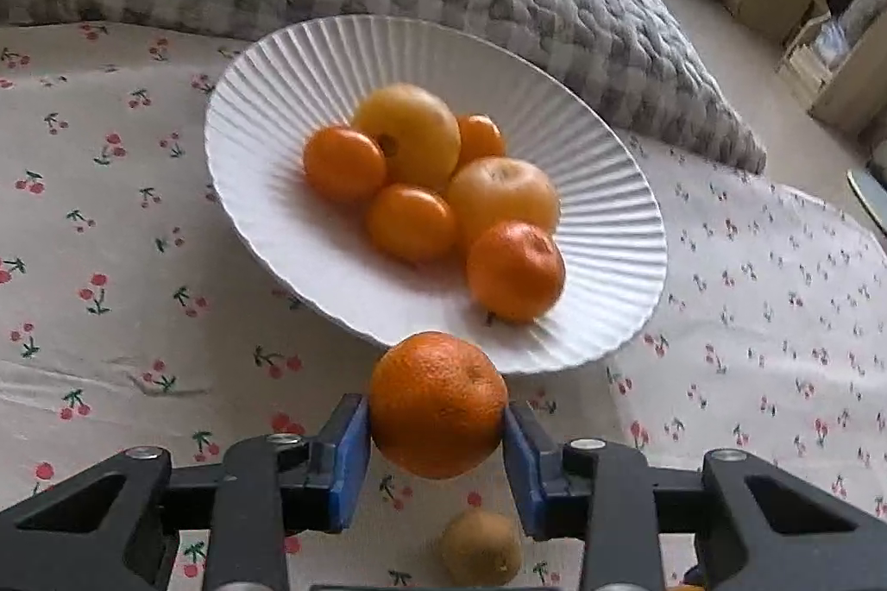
The brown fruit at (480, 544) doesn't move, so does the matt white ribbed plate at (303, 78) have to travel farther from the camera or closer to the camera to get to it? Answer: Closer
Is the orange tomato at (412, 225) narrower than 0.021 m or not? Return a boolean. Answer: False
Relative to the orange tomato at (412, 225), where is the matt white ribbed plate at (303, 78) along the camera's left/right, up/down and forward/back axes? Answer: Left: 0.053 m, then up: 0.073 m, then forward: 0.036 m
The brown fruit at (480, 544): which way does the matt white ribbed plate at (303, 78) have to move to get there, right or left? Answer: Right
